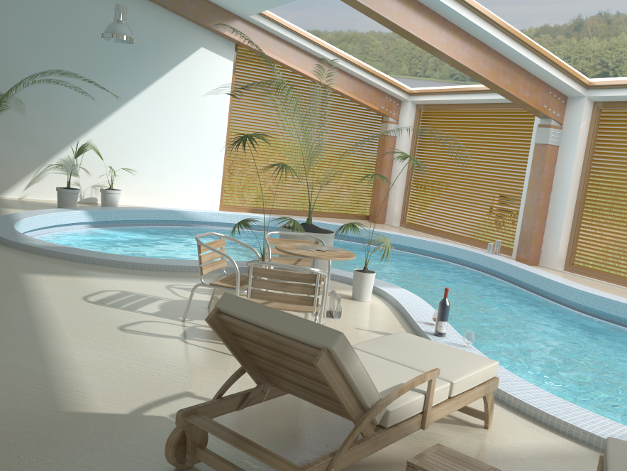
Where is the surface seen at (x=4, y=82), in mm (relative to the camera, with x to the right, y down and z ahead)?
(-5686, -2819, 11667)

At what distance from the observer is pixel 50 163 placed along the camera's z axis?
40.2ft

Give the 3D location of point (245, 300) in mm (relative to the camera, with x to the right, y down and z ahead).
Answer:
(-305, 291, 2800)

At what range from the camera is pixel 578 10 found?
1793cm

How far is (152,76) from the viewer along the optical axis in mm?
12898

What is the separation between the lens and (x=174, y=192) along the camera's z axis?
532 inches

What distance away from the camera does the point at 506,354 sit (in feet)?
21.2

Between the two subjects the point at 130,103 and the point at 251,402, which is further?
the point at 130,103

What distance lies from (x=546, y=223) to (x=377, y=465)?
30.2ft

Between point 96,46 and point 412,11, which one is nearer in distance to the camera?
point 412,11

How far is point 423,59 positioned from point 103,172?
11.5 m

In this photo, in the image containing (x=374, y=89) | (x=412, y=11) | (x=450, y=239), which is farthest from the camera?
(x=374, y=89)

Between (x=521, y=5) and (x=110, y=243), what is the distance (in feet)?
48.4

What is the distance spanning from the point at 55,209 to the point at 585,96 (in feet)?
30.4

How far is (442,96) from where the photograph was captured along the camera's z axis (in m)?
14.1

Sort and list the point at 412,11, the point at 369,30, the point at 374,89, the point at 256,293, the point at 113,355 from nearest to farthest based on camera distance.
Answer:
the point at 113,355, the point at 256,293, the point at 412,11, the point at 374,89, the point at 369,30

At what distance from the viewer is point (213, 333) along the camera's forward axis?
5.12 meters

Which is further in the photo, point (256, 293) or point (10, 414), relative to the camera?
point (256, 293)

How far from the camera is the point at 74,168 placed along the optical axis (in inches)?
492

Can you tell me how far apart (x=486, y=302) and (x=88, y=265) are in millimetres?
5386

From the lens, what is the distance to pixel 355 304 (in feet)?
22.2

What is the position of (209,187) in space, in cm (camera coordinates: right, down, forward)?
(-228, -104, 1387)

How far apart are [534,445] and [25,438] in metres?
2.79
